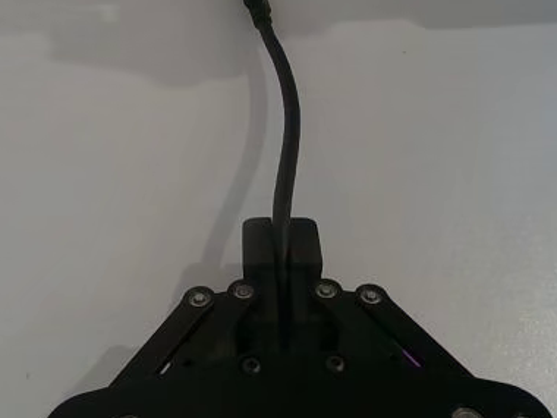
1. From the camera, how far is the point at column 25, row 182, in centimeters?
About 20.2 cm.
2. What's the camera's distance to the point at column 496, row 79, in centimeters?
21.0 cm, roughly.
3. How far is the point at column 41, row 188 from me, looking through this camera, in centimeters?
Approximately 20.1 cm.
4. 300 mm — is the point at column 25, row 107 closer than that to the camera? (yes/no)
Yes
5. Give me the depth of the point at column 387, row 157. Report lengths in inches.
Approximately 7.9 in.
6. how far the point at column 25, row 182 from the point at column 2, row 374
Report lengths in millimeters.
My estimate is 66 mm.
